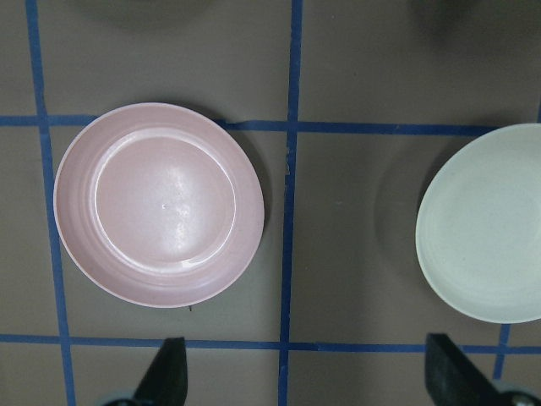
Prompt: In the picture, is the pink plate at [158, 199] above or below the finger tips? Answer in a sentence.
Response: In the picture, the pink plate at [158, 199] is above the finger tips.

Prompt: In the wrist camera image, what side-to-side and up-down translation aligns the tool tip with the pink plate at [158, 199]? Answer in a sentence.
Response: The move is 13.1 cm to the left and 3.5 cm up.

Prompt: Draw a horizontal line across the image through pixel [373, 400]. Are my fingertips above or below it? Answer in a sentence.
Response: The fingertips appear above pixel [373, 400] in the image.

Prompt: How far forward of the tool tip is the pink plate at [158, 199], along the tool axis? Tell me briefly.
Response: Estimated 24.5 cm.

